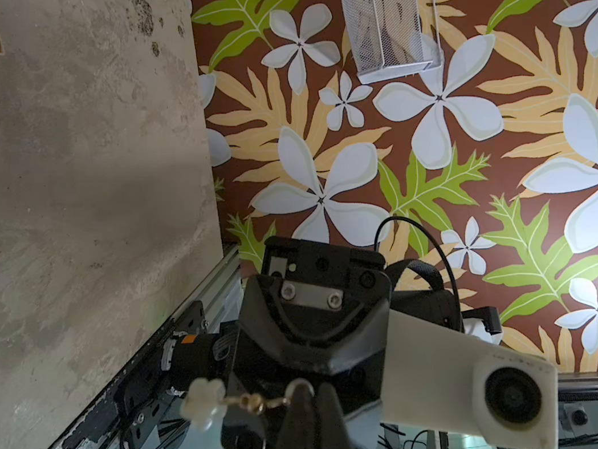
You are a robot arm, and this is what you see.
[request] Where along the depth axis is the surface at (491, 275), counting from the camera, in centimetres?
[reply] 72.0 centimetres
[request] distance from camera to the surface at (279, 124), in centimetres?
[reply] 71.9 centimetres
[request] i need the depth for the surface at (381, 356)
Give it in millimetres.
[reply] 177 millimetres
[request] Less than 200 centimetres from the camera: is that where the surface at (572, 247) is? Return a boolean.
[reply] true
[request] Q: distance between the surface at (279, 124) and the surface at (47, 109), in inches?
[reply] 17.0 inches
